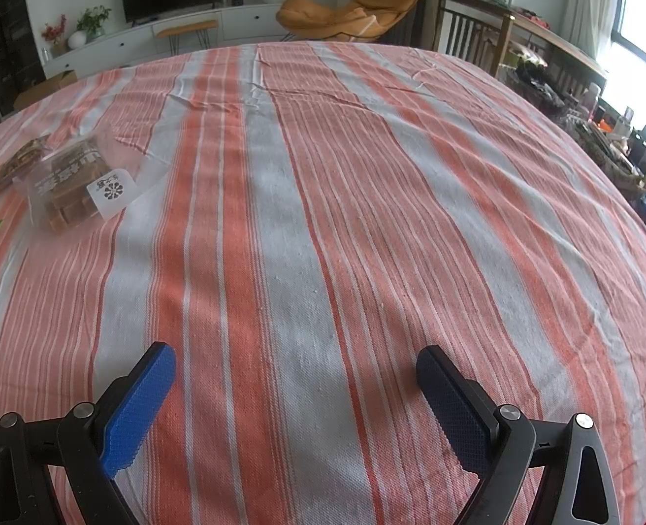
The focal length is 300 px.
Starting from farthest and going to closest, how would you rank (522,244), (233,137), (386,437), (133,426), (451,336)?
(233,137), (522,244), (451,336), (386,437), (133,426)

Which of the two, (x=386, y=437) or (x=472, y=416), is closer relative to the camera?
(x=472, y=416)

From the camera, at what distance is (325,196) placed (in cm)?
16.7

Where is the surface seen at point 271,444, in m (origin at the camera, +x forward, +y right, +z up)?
(0.091, -0.017, -0.063)

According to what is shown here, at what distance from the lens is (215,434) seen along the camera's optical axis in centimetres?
9.1

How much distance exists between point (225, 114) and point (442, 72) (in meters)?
0.334

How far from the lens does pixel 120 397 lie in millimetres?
66

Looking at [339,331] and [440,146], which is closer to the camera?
[339,331]

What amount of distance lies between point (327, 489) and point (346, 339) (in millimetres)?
59

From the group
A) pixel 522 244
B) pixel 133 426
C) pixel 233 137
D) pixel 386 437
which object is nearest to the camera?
pixel 133 426

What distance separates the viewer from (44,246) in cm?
13.2

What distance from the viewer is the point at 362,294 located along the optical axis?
0.128m

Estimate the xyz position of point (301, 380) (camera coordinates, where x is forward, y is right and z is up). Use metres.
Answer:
(0.106, -0.007, -0.043)

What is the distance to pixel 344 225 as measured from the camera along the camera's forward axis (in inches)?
6.11

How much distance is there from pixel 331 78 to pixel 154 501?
366 mm

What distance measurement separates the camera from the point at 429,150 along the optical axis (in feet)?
0.675

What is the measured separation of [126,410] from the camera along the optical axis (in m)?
0.064

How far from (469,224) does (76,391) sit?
217 millimetres

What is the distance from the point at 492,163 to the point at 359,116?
4.51 inches

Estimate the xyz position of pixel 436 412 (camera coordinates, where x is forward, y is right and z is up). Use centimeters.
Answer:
(9.2, 4.0, -5.1)

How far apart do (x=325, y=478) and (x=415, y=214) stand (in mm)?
136

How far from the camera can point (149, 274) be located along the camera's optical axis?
12.8cm

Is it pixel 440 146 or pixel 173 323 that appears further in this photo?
pixel 440 146
